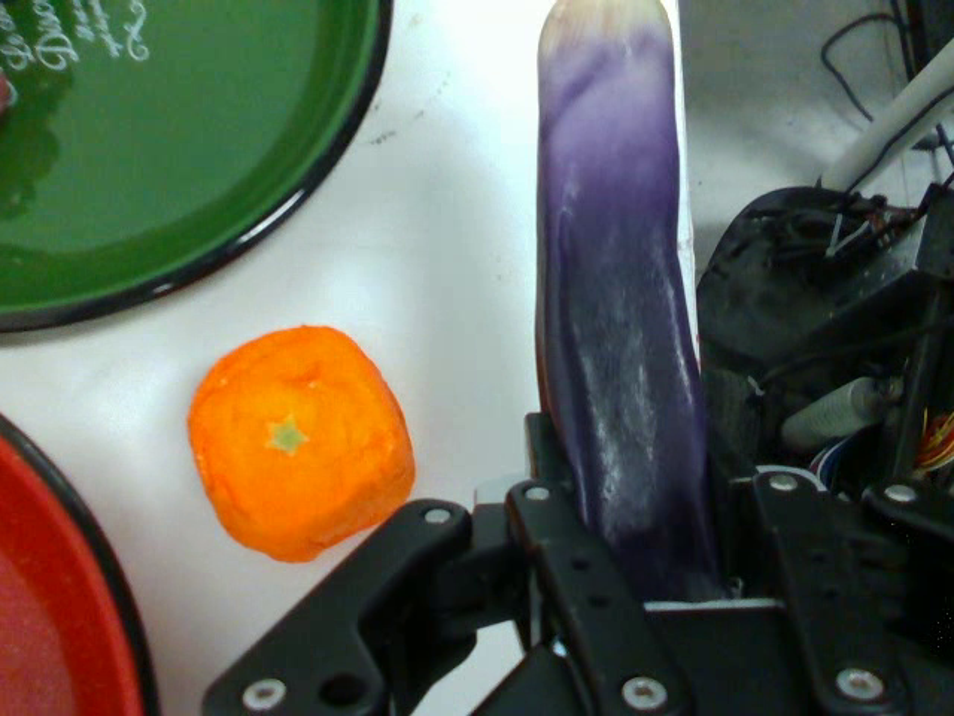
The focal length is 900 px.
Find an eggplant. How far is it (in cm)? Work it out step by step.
Location: (620, 342)
Opposite edges: (536, 307), (685, 294)
Span in the image = √((685 − 536)² + (307 − 294)²) = 150 px
Actual span ≈ 2.9 cm
Depth = focal length × actual span ÷ span in the image = 900 × 2.9 ÷ 150 = 17.4 cm
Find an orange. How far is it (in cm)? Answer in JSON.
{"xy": [300, 440], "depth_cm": 22.5}
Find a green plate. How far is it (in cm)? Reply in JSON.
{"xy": [166, 164], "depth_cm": 28.9}
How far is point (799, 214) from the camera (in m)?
0.762
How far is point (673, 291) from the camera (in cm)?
17.5
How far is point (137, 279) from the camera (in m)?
0.256
